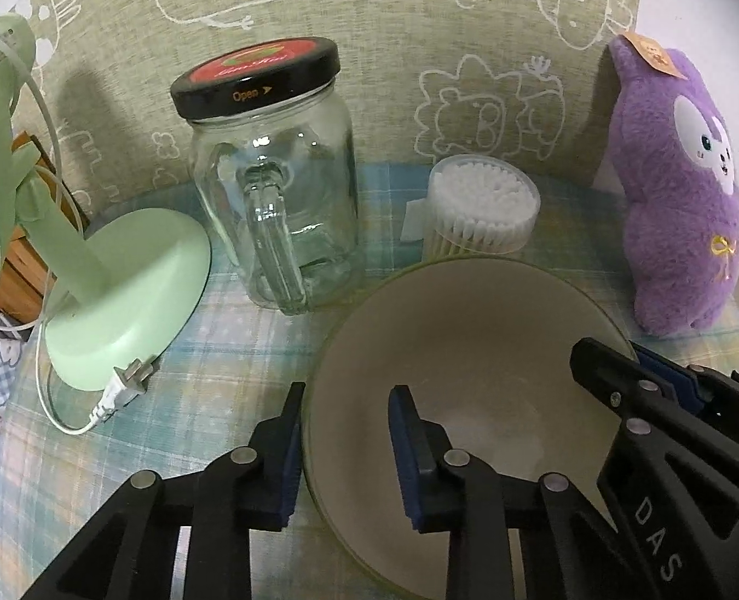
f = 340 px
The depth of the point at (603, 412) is 11.2 cm.
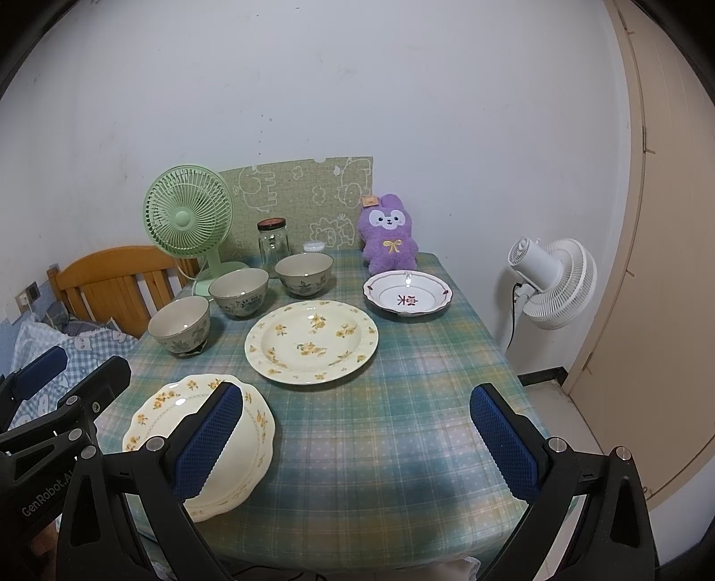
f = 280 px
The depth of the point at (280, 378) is 34.0 cm.
